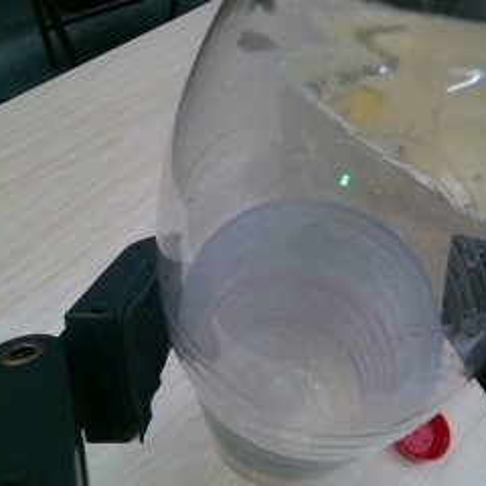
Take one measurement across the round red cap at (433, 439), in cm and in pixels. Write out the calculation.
Physical span ≈ 2.9 cm
Edge pixels: (408, 457), (448, 429)
Span in the image = sqrt((448 - 408)^2 + (457 - 429)^2) = 49 px
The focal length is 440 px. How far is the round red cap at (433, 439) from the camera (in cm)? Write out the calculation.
Depth = focal length * physical span / span in the image = 440 * 2.9 / 49 = 26.0 cm
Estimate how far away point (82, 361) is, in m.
0.070
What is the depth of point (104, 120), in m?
0.402
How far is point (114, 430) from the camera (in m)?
0.074
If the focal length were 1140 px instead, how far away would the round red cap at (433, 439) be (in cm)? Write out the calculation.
Depth = focal length * physical span / span in the image = 1140 * 2.9 / 49 = 67.5 cm
